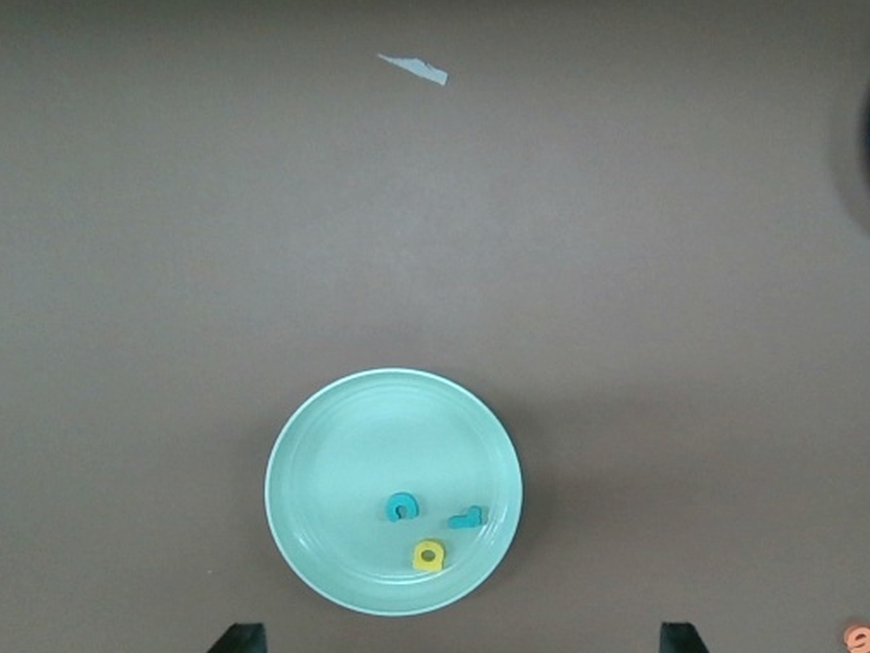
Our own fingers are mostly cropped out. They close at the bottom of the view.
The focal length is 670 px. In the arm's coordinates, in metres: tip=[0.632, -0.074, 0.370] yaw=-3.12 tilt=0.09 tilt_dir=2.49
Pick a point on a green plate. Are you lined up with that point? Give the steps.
Green plate: pixel (339, 464)
Where the gripper would land: (461, 399)
Offset right in the picture ≈ -0.098 m
Offset up in the picture ≈ -0.053 m
Picture right, in the arm's axes = (cos(yaw), sin(yaw)) = (cos(-3.12), sin(-3.12)) = (-1.000, -0.022)
Picture up, in the arm's axes = (-sin(yaw), cos(yaw)) = (0.022, -1.000)
Move = offset right * picture right + offset up * picture up = -0.098 * (-1.000, -0.022) + (-0.053) * (0.022, -1.000) = (0.097, 0.055) m
Goal = tip + move = (0.632, -0.074) + (0.097, 0.055) = (0.729, -0.019) m
Length of the move = sqrt(0.097^2 + 0.055^2) = 0.112 m
Lined up (within 0.02 m)? 0.112 >= 0.02, so no
